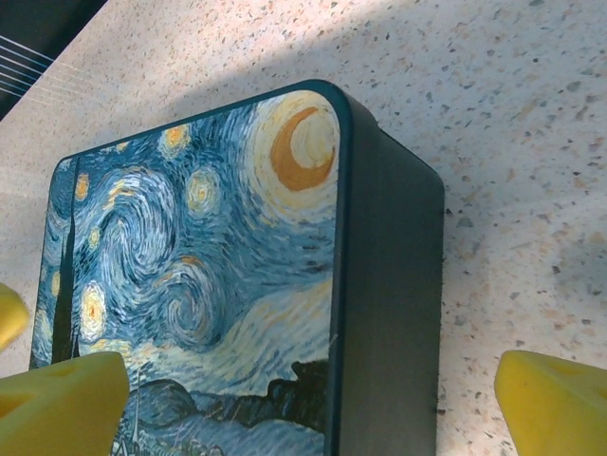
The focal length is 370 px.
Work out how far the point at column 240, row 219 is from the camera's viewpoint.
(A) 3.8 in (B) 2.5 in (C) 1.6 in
A
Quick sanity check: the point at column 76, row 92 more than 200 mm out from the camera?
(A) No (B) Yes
B
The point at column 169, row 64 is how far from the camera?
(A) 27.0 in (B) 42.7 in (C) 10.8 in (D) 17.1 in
C
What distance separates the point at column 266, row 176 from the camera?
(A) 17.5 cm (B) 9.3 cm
B
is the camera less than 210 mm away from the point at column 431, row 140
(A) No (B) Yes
B
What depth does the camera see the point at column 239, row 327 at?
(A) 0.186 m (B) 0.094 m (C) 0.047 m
B
